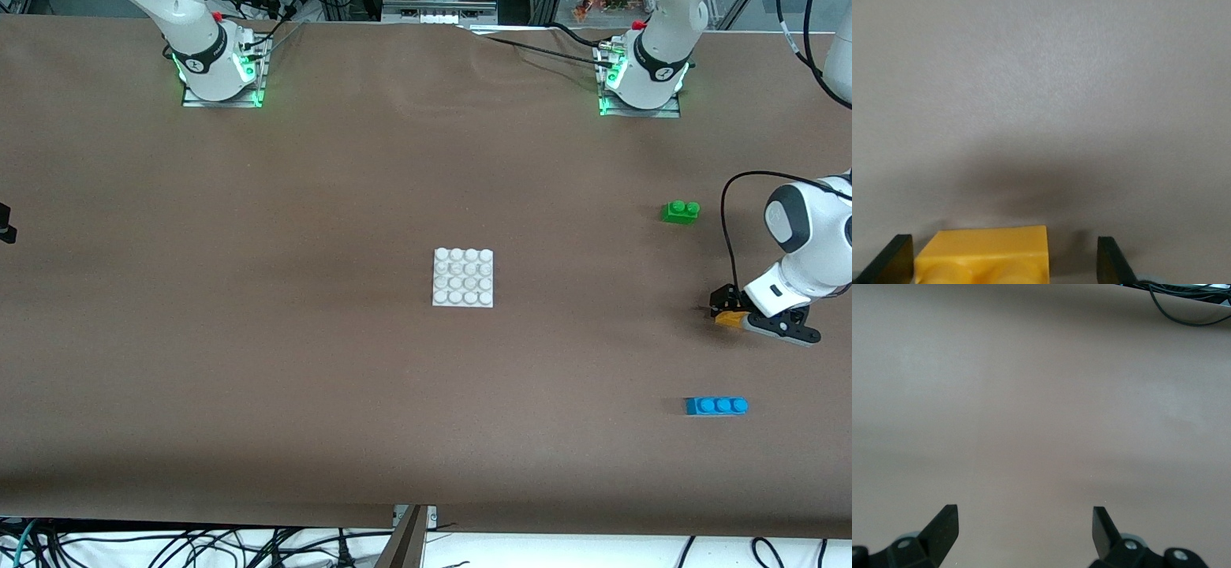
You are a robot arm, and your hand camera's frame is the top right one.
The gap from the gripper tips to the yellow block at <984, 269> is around 2.5 centimeters.
